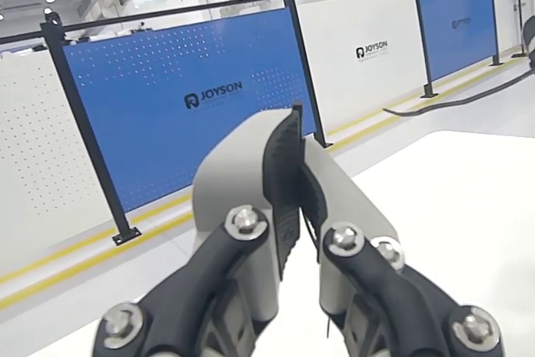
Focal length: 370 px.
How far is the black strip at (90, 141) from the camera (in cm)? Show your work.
True span ≈ 119.2 cm
Endpoints: (45, 22), (128, 239)
Apparent span = √((128 − 45)² + (239 − 22)²) = 232 px
Distance = focal length × true span / apparent span = 370 × 119.2 / 232 = 190.1 cm
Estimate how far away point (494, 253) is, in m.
0.38
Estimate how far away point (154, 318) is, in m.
0.07
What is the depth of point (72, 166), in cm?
190.1
